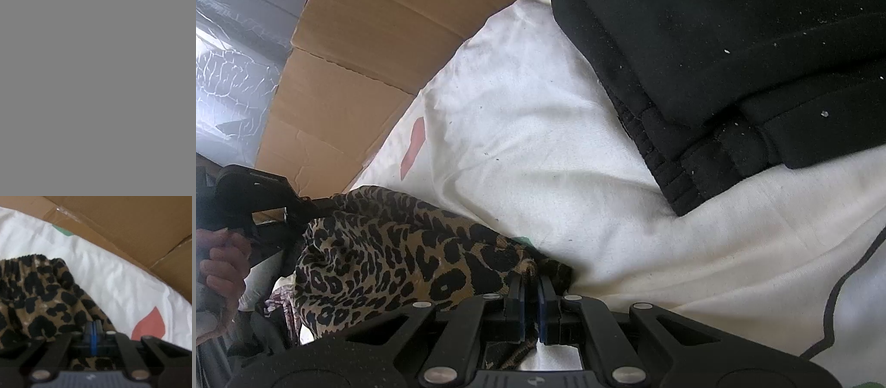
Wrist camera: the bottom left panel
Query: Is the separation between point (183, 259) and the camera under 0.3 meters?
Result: Yes
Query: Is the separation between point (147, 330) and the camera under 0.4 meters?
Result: Yes
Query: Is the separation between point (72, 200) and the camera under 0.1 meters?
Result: No
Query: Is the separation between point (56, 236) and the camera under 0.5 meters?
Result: Yes
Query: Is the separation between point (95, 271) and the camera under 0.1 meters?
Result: No
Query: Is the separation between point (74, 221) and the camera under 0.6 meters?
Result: Yes
